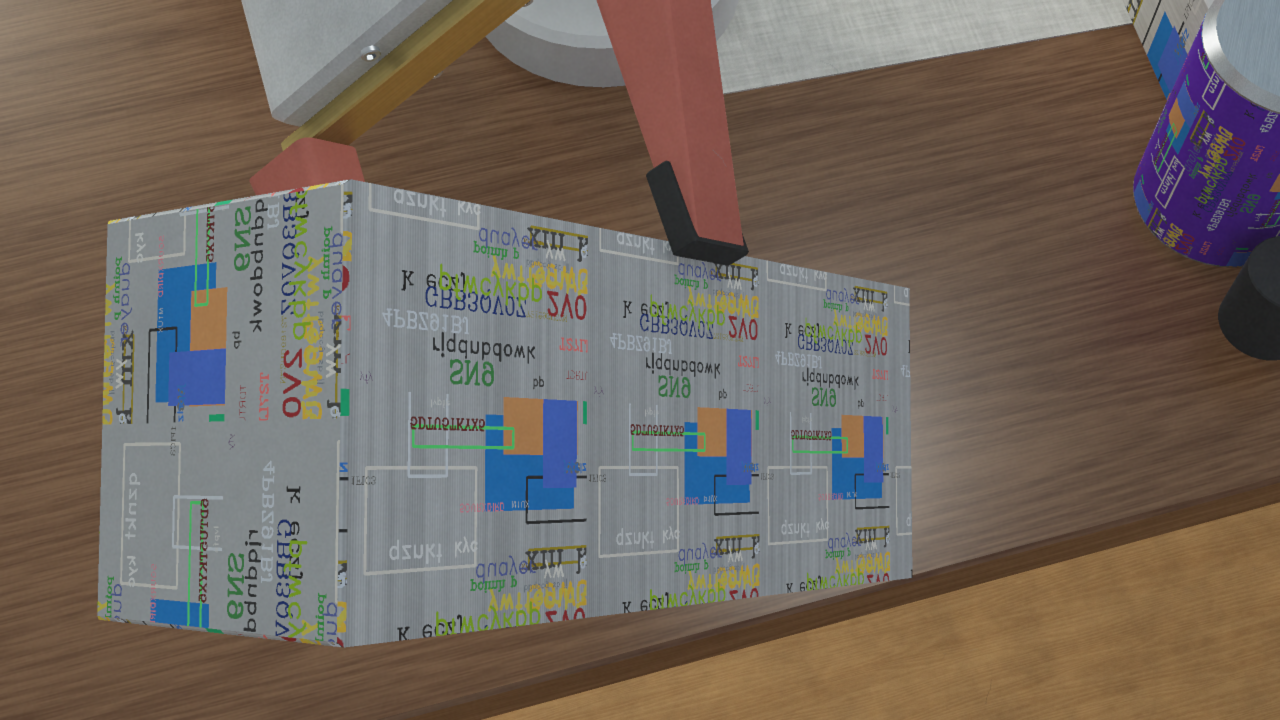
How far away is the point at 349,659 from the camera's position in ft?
1.906

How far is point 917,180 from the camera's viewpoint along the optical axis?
2.271 feet

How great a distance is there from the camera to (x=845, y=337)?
369 millimetres

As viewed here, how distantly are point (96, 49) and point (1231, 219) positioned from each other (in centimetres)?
53.4

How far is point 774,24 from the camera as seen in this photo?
74.0 centimetres

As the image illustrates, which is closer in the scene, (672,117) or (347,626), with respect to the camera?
(347,626)

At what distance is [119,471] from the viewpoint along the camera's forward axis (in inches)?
11.01

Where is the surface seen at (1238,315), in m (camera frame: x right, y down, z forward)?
(0.251, -0.019, 0.632)

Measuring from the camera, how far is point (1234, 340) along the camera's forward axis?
64.2cm

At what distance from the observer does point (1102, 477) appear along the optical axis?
2.020 feet

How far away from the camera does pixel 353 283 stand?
0.804ft

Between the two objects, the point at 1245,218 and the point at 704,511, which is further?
the point at 1245,218

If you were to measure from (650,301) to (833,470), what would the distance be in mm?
80

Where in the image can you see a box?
[480,421]

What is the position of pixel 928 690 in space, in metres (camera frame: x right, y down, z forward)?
(0.255, 0.292, 1.332)

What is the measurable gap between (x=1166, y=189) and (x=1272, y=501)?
13.9 centimetres

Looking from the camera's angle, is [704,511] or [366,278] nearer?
[366,278]

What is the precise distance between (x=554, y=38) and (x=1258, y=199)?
0.314 meters
